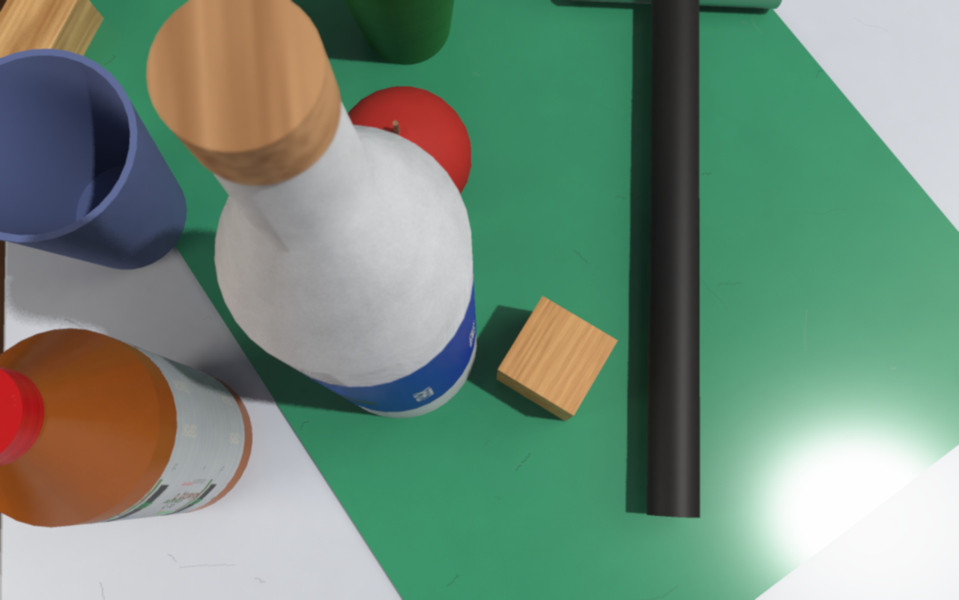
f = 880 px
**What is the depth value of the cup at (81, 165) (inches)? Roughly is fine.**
17 inches.

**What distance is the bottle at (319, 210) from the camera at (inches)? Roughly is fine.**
7 inches.

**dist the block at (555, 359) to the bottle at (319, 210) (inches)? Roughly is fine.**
9 inches.

